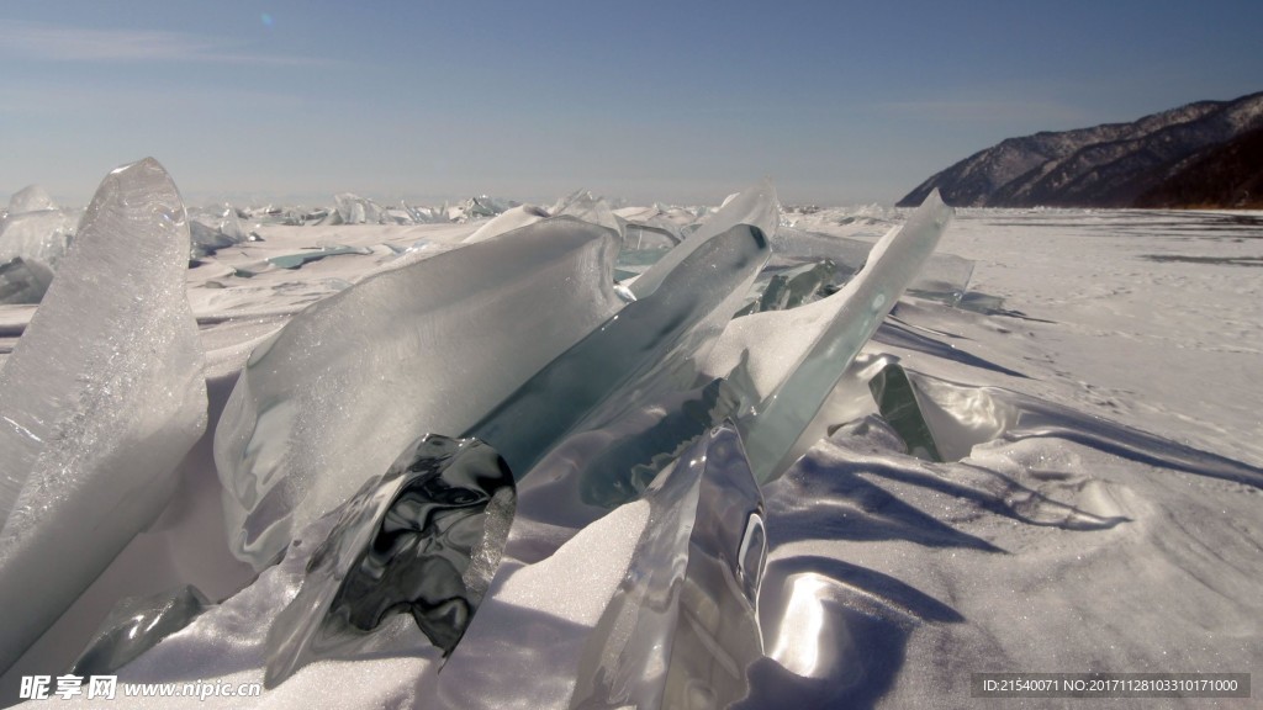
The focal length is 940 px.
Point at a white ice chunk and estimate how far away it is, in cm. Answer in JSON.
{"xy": [401, 369], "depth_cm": 174.6}
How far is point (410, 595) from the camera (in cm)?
134.0
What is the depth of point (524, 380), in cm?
191.7
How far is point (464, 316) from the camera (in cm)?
182.0
